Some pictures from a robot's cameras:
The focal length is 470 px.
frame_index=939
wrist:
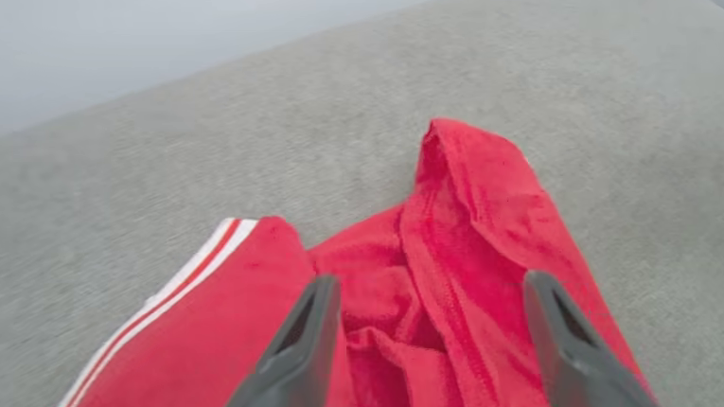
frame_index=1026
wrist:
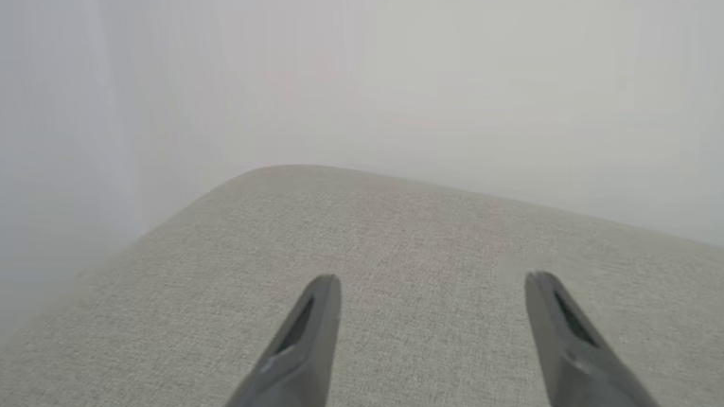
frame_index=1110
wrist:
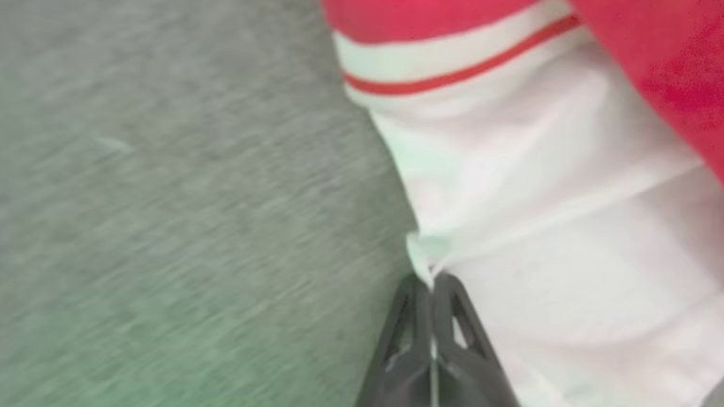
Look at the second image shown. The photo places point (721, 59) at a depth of 46.7 centimeters.
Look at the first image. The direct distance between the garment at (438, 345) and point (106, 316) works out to 16.8 centimeters.
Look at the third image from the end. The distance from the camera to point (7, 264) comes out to 27.4 centimeters.
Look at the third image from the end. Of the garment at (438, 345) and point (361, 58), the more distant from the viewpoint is point (361, 58).
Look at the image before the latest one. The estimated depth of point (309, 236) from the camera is 38.5 centimeters.
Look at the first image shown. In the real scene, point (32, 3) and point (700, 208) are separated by 54.1 centimeters, point to point.
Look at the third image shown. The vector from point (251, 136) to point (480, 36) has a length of 4.6 centimeters.
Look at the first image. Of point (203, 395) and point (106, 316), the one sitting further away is point (106, 316).
